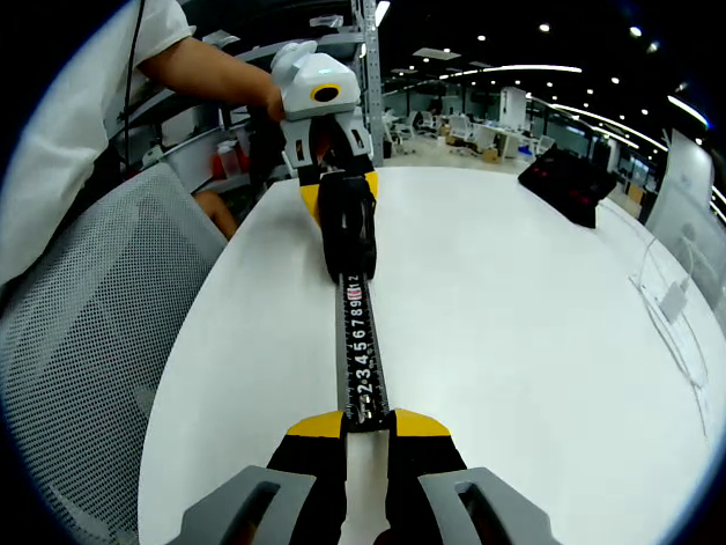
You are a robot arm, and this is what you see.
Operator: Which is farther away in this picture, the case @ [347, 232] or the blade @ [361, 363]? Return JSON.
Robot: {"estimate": "case"}
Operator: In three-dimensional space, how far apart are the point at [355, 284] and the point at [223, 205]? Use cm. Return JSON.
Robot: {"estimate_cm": 111.7}
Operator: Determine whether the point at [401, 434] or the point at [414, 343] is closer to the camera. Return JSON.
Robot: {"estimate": "point at [401, 434]"}
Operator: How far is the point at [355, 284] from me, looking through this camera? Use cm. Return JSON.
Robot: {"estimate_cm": 19.7}
